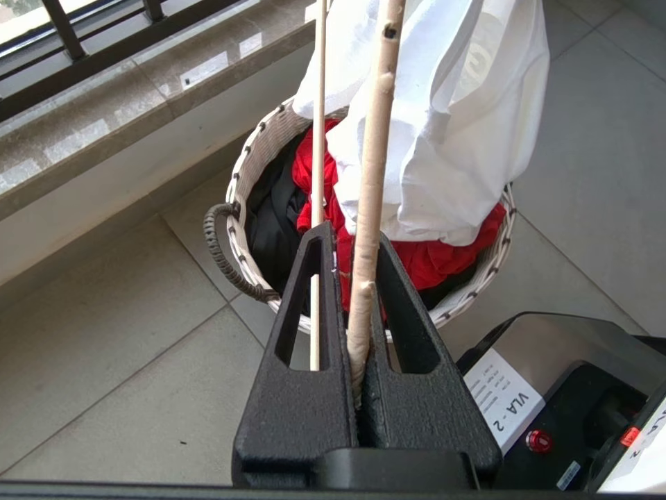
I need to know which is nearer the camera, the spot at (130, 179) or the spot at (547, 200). The spot at (130, 179)
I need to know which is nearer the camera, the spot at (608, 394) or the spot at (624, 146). The spot at (608, 394)
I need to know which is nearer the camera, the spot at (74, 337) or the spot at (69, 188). The spot at (69, 188)
